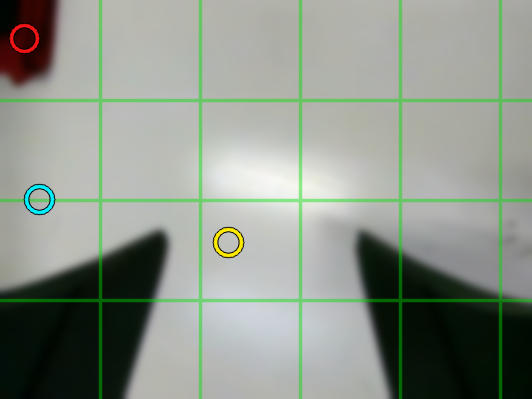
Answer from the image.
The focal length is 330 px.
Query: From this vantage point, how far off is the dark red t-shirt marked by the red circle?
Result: Approx. 15.8in
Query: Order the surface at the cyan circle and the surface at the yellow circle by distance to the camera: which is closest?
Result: The surface at the yellow circle
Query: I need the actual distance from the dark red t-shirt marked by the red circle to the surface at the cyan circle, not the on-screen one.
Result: Approx. 8.1in
